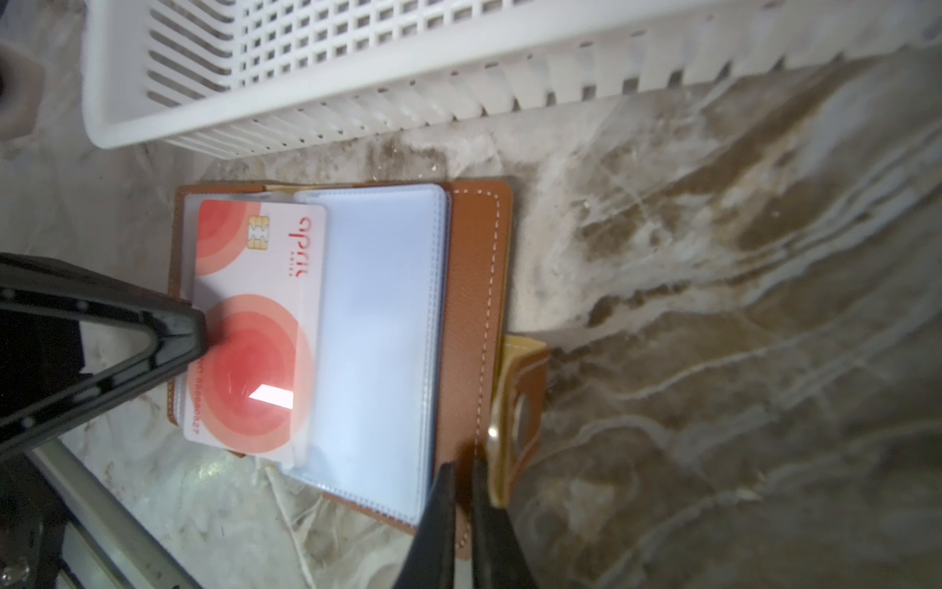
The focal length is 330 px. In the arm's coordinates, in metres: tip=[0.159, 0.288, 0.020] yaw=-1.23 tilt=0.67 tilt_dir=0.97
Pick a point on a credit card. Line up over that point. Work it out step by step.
Credit card: at (254, 326)
Spot straight below the gripper: (470, 470)
Gap right in the image ≈ -0.076 m
Gap up in the image ≈ 0.041 m
Image right, in the arm's axes = (cos(yaw), sin(yaw)) = (cos(-1.23), sin(-1.23)) = (0.334, -0.942)
Image up, in the arm's axes = (-sin(yaw), cos(yaw)) = (0.942, 0.334)
Move = gap right · image right + gap up · image up = -0.076 · (0.334, -0.942) + 0.041 · (0.942, 0.334) = (0.013, 0.085) m
New position = tip + move = (0.159, 0.288) + (0.013, 0.085) = (0.172, 0.373) m
Length of the move = √(0.013² + 0.085²) = 0.086 m
Lined up before moving (within 0.02 m)? 0.086 ≥ 0.02, so no
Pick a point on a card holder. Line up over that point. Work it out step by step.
Card holder: at (480, 285)
Spot straight below the gripper: (470, 470)
Gap right in the image ≈ 0.007 m
Gap up in the image ≈ 0.052 m
Image right, in the arm's axes = (cos(yaw), sin(yaw)) = (cos(-1.23), sin(-1.23)) = (0.334, -0.942)
Image up, in the arm's axes = (-sin(yaw), cos(yaw)) = (0.942, 0.334)
Move = gap right · image right + gap up · image up = 0.007 · (0.334, -0.942) + 0.052 · (0.942, 0.334) = (0.051, 0.011) m
New position = tip + move = (0.159, 0.288) + (0.051, 0.011) = (0.210, 0.299) m
Length of the move = √(0.051² + 0.011²) = 0.052 m
Lined up before moving (within 0.02 m)? 0.052 ≥ 0.02, so no
